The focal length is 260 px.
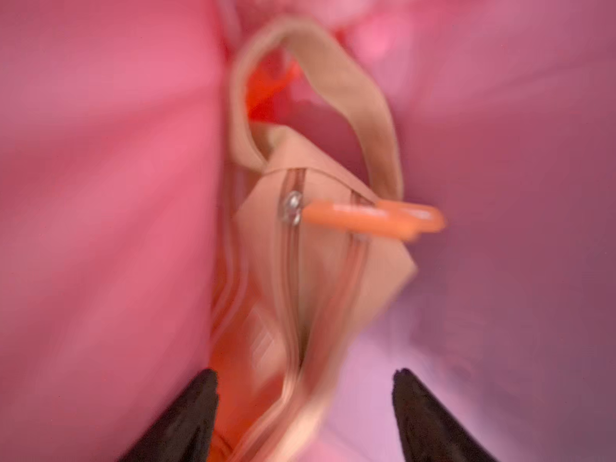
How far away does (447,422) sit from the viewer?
71mm

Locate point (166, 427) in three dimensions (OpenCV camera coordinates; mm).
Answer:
(-36, 47, 66)

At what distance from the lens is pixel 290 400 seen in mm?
114

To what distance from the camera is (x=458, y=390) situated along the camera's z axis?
0.133 m

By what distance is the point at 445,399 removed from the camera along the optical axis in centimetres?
7.4

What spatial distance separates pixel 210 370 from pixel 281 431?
4.8 centimetres

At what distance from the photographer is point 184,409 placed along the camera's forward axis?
0.235 ft

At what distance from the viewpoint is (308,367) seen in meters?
0.110

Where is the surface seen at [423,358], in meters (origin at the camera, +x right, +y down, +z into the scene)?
(0.064, 0.066, 0.143)

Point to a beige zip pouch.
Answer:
[313, 260]

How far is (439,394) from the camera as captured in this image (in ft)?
0.249

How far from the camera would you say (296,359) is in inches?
4.44
